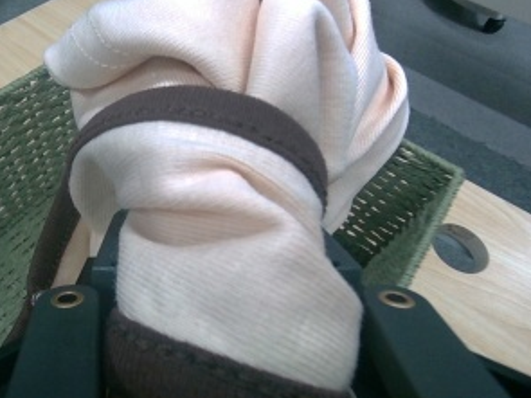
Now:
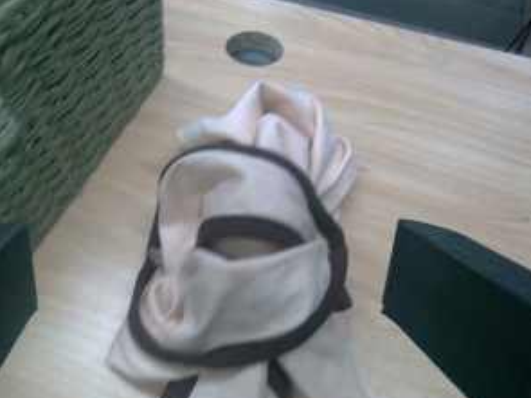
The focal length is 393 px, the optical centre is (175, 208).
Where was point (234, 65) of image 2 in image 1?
[441, 265]
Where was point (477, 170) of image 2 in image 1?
out of view
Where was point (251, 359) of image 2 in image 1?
out of view
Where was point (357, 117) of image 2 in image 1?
out of view
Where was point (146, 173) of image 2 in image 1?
hidden
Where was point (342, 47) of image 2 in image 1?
out of view
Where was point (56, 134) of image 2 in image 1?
hidden
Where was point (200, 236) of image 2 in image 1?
out of view
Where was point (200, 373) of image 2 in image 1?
out of view
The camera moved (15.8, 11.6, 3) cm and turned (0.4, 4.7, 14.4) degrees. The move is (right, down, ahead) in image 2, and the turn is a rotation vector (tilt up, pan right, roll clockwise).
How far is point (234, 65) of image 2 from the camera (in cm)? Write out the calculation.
Match in image 1: (441, 265)
Lens distortion: small
With the camera's turn undone = (441, 265) rotated by (-0.4, -4.7, -14.4) degrees = (402, 204)
Disparity in x = 402 − 234 = 168 px
Pixels from centre = 402 − 175 = 227 px
Depth = (focal length × move right − pixels from centre × move ahead) / disparity = (393 × 15.8 − 227 × 3) / 168 = (6209.4 − 681) / 168 = 5528.4 / 168 = 32.9 cm
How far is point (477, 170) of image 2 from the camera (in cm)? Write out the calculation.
Match in image 1: out of view, so can't triangulate
Depth ≈ 26.2 cm
